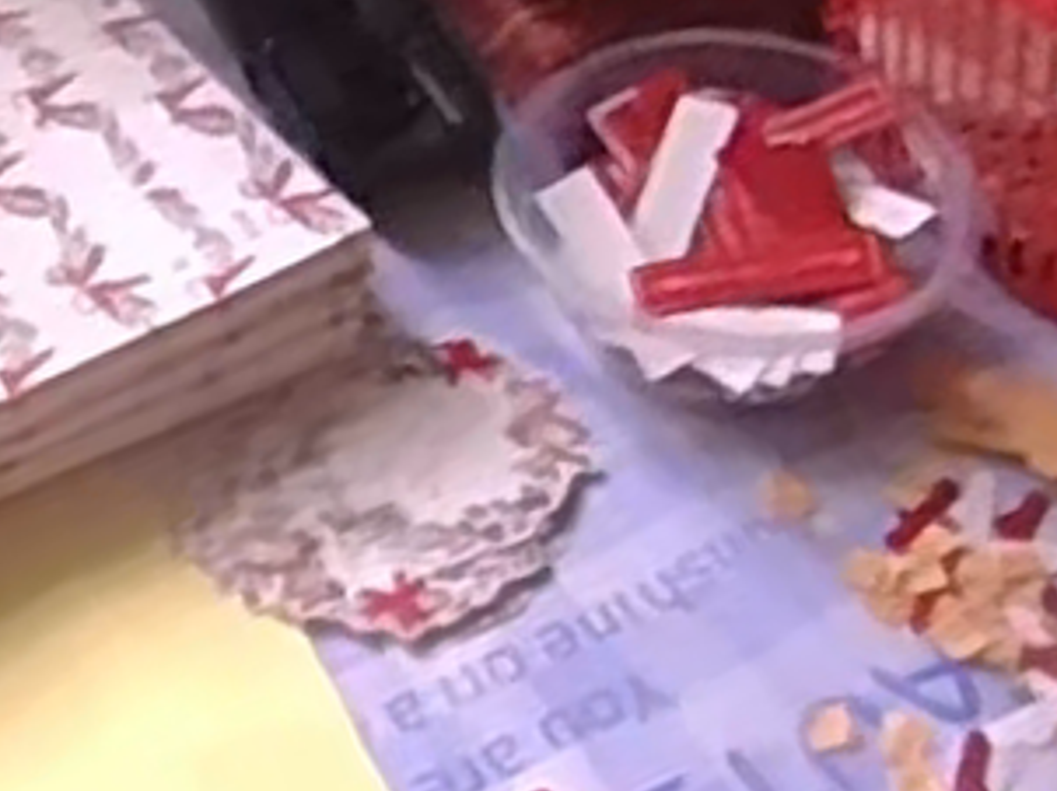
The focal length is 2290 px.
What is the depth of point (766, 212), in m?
0.548
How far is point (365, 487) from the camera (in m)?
0.525
